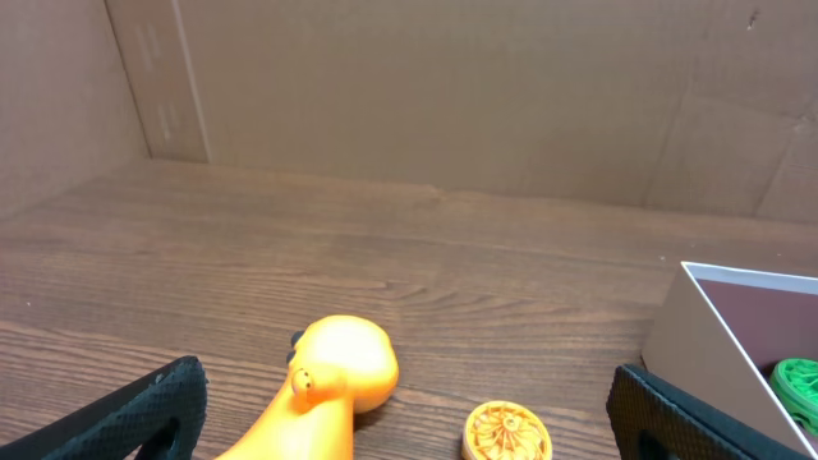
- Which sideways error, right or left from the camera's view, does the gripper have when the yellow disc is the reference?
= left
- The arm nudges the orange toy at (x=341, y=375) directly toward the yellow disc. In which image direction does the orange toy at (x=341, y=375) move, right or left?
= right
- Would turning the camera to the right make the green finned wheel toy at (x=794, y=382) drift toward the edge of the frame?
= no
